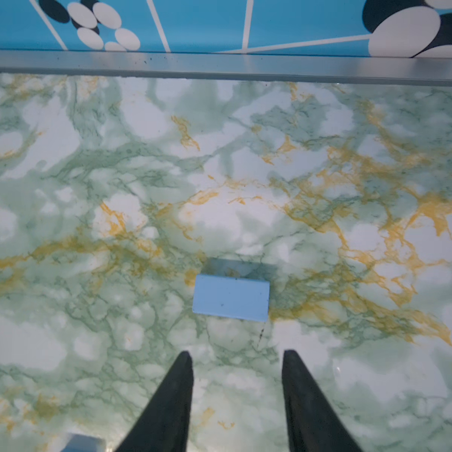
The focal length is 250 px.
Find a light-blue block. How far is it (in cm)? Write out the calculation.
Position in the image: (225, 297)
Edges: (194, 294), (268, 301)
Apparent size = √((268 - 194)² + (301 - 294)²) = 74 px
Actual size ≈ 5.9 cm
Distance = focal length × actual size / apparent size = 250 × 5.9 / 74 = 19.9 cm
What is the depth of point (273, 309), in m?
0.212
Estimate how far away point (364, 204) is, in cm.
21.8
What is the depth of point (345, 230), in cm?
21.6
